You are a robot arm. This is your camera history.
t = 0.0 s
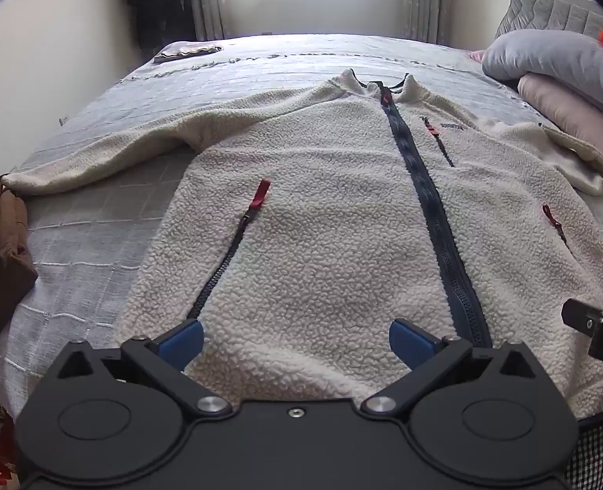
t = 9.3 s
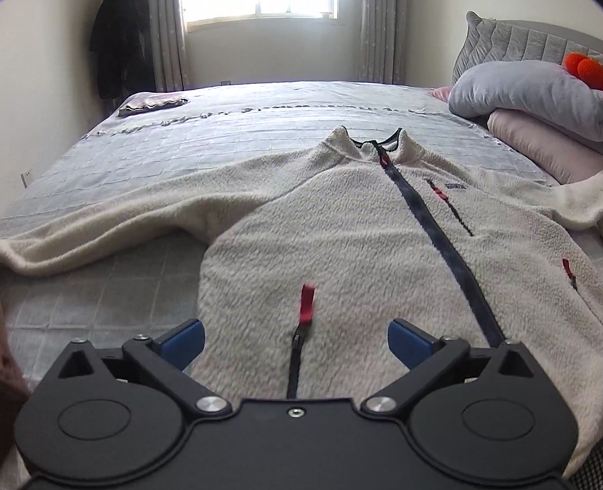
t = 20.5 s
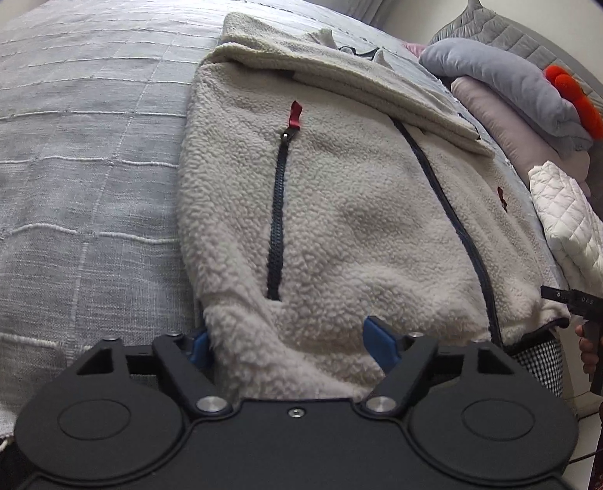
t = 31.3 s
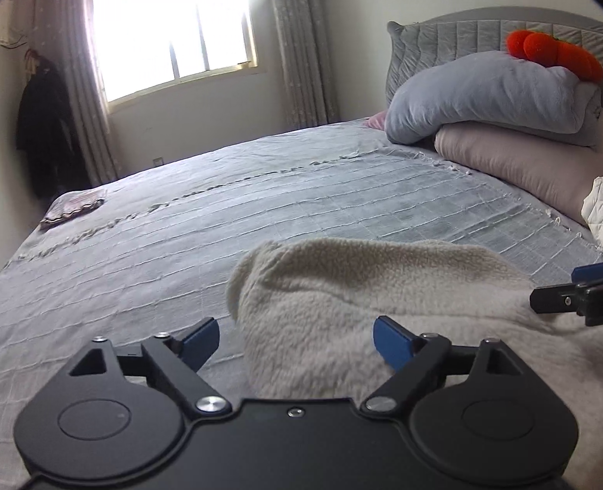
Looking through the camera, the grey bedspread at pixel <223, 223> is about 57.4 centimetres away.
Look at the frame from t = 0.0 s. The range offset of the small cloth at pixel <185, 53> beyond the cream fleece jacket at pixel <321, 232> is 71.8 centimetres.
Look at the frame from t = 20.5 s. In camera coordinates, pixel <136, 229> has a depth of 15.3 centimetres.
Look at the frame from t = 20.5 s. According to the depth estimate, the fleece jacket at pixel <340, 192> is 22.4 centimetres from the camera.
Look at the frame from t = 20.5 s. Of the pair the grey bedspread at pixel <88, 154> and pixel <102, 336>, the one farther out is the grey bedspread at pixel <88, 154>.
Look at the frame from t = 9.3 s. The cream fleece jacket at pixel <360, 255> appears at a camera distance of 30.1 centimetres.
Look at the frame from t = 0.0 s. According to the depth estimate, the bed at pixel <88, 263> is 25.5 centimetres from the camera.
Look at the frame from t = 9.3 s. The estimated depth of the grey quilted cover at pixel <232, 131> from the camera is 67.5 centimetres.
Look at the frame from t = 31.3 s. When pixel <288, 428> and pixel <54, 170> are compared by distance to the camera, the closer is pixel <288, 428>.
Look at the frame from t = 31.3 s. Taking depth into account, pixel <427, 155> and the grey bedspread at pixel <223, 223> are 66.3 centimetres apart.
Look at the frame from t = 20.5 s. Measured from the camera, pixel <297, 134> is 24.7 centimetres away.
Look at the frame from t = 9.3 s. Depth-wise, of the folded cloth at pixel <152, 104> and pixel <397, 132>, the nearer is pixel <397, 132>.
